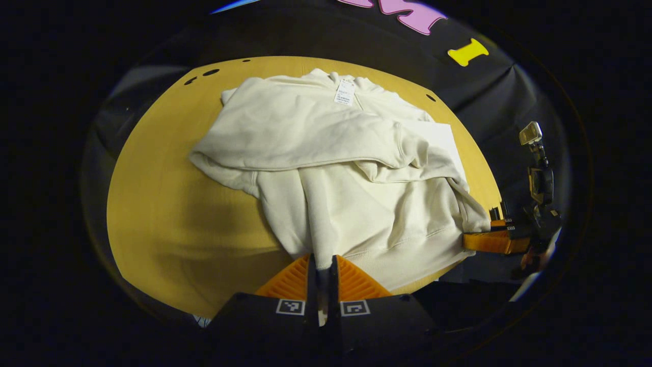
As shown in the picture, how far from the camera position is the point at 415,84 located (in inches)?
19.84

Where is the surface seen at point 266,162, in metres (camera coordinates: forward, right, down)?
(0.180, -0.068, -0.033)

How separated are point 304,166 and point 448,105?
101.3 cm

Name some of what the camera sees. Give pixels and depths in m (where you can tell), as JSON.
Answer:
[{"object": "round wooden table", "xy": [163, 214]}, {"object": "cream sweatshirt", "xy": [336, 168], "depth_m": 0.194}]

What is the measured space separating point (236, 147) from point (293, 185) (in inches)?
3.76

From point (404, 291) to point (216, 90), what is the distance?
1.843 ft

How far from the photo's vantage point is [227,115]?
0.626ft

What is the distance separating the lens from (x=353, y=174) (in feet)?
0.672

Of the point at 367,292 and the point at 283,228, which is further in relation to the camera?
the point at 283,228

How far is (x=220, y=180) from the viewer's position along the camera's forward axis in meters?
0.172

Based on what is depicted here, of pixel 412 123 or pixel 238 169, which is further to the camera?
pixel 412 123

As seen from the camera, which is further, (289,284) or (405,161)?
(405,161)

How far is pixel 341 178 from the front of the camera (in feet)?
0.626

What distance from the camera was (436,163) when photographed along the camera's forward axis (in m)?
0.224

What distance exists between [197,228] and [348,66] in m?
0.643

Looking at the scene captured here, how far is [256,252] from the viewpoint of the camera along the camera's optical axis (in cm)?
15.1

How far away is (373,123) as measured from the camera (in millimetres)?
222

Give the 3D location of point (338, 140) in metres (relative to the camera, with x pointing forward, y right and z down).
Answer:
(0.202, 0.018, -0.069)
